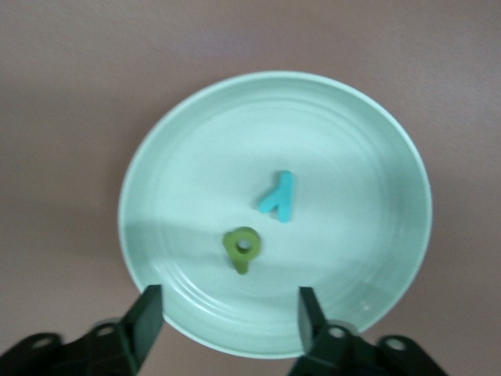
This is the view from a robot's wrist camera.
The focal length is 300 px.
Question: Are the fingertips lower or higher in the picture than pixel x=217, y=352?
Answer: higher

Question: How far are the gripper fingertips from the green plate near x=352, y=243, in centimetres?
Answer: 10.2 centimetres

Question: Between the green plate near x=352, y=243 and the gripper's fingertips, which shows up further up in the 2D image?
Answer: the green plate near x=352, y=243

